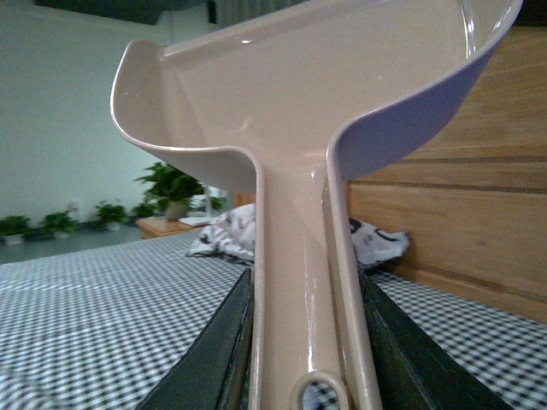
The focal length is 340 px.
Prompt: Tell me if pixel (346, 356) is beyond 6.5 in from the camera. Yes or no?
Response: No.

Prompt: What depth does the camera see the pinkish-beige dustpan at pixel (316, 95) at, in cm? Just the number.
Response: 21

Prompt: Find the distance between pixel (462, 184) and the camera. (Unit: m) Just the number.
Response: 0.78

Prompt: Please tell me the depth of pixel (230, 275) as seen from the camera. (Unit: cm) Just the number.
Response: 98

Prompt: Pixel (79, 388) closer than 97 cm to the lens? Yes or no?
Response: Yes.

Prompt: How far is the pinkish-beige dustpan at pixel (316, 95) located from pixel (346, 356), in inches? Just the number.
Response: 7

